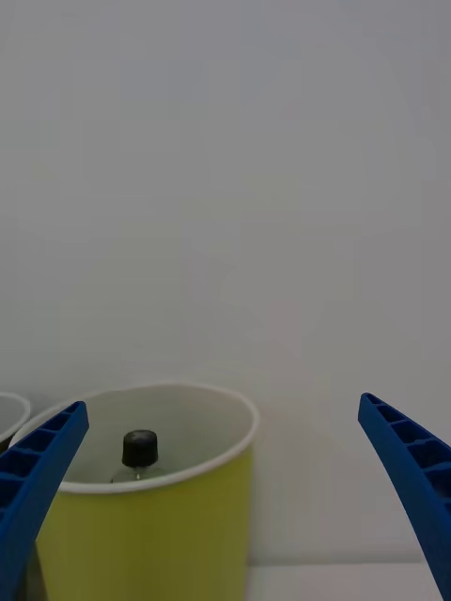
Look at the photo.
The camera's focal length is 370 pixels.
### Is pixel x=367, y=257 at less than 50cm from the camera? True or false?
True.

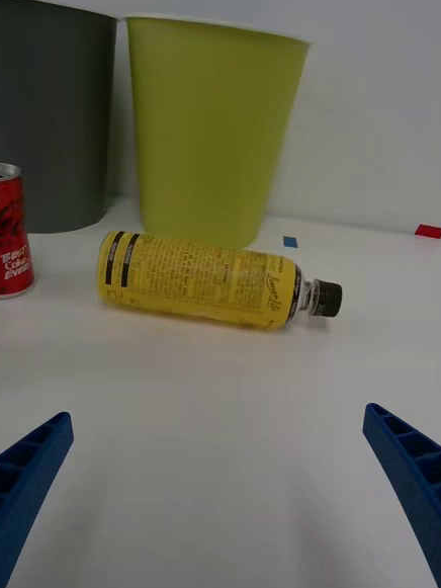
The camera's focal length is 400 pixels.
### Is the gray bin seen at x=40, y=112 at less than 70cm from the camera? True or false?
True.

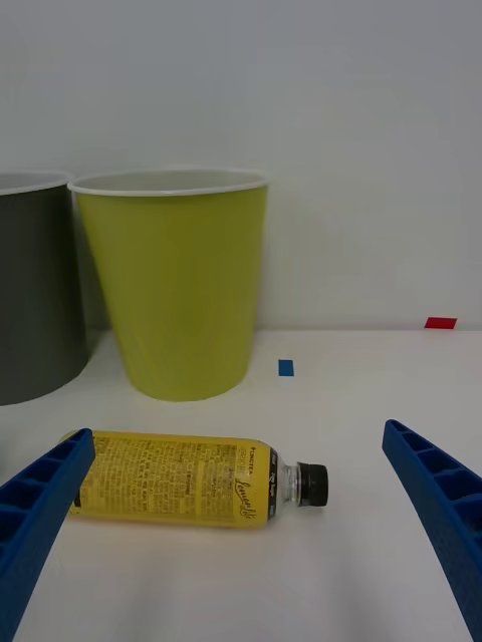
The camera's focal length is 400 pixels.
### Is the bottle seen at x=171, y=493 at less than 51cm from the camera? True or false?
True.

